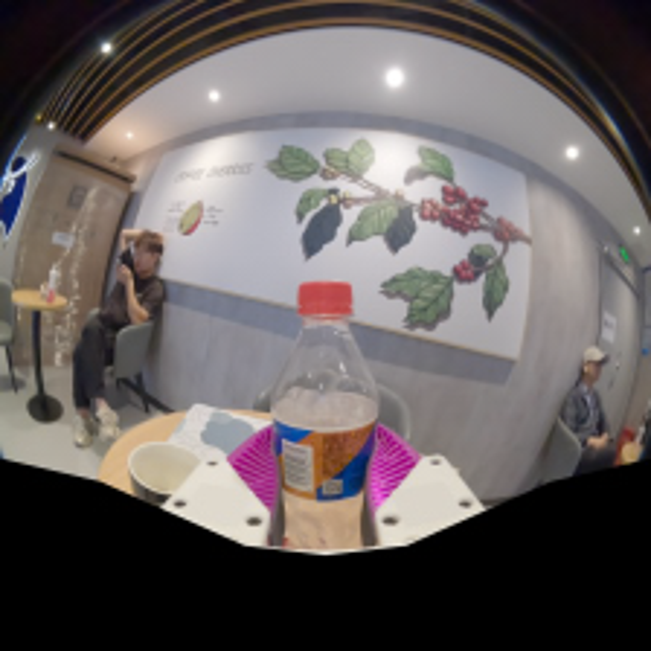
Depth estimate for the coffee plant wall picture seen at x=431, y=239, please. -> 119 centimeters
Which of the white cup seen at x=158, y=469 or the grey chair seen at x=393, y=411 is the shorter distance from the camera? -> the white cup
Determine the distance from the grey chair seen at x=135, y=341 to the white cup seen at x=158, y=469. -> 155 centimeters
